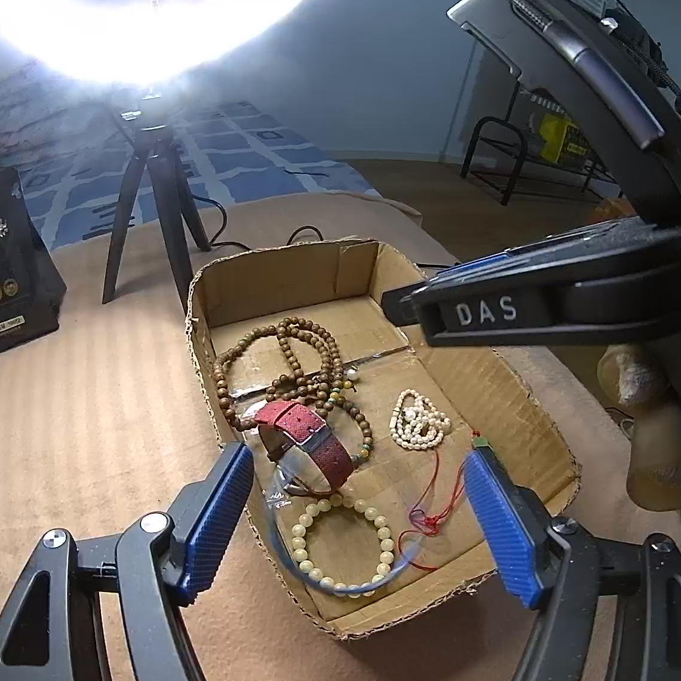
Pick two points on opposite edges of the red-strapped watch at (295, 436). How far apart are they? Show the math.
True span ≈ 6.0 cm
Edge pixels: (254, 416), (353, 466)
Apparent span = √((353 − 254)² + (466 − 416)²) = 111 px
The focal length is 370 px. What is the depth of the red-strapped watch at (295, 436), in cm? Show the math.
Distance from the camera = focal length × true span / apparent span = 370 × 6.0 / 111 = 20.0 cm
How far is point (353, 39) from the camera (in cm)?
118.8
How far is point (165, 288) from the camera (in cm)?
33.0
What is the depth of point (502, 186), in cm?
171.5
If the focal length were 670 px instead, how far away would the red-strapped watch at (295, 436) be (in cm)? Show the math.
Distance from the camera = focal length × true span / apparent span = 670 × 6.0 / 111 = 36.2 cm
